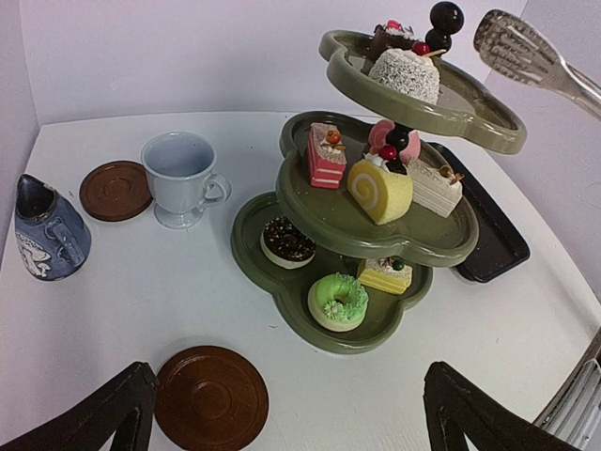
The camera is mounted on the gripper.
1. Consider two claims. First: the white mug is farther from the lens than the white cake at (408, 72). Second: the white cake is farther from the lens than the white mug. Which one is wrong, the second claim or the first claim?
The second claim
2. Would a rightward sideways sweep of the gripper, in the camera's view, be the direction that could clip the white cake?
Yes
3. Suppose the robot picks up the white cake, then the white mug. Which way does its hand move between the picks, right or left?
Left
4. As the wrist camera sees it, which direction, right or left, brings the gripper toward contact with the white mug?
Left
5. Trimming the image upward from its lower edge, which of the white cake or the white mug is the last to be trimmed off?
The white cake
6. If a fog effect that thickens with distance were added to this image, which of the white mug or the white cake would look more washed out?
The white mug
